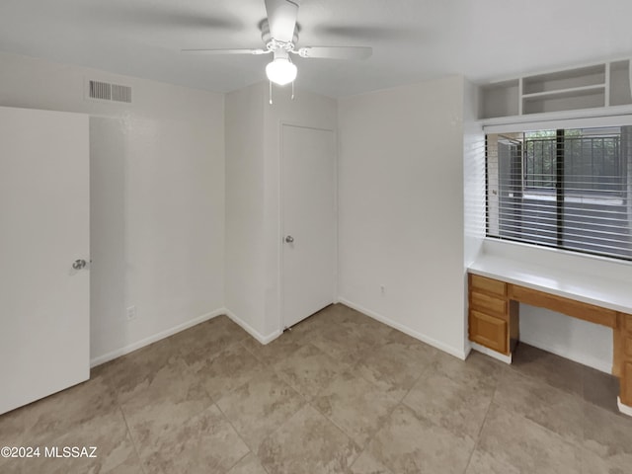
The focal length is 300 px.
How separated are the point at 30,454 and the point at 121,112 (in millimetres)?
2563

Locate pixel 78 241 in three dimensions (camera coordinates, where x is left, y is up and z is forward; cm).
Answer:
(184, -3, 230)

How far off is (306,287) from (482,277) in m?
1.78

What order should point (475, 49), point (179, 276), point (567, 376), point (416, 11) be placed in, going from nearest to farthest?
1. point (416, 11)
2. point (475, 49)
3. point (567, 376)
4. point (179, 276)

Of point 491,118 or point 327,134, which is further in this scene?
point 327,134

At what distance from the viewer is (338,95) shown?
3.31 metres

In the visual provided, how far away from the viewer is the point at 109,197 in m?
2.62

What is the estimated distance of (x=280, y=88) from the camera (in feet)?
9.34

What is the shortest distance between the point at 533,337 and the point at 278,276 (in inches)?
102

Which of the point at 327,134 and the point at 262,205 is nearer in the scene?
the point at 262,205

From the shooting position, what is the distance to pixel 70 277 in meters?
2.28

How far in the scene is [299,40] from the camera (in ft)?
6.25

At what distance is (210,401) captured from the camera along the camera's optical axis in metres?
2.23

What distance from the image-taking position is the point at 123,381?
244 cm

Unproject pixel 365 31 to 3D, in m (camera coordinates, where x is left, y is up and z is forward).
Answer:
(-0.30, 1.22, 1.76)

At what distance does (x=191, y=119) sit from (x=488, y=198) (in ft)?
10.4

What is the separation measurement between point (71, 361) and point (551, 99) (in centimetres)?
462

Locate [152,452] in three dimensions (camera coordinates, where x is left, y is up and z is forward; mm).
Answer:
(999, -1319, 1813)

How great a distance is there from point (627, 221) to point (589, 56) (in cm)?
135

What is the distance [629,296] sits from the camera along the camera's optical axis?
216cm

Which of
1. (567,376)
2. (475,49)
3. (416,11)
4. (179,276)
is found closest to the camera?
(416,11)

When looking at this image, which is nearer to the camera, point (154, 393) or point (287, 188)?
point (154, 393)

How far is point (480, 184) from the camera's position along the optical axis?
2920 mm
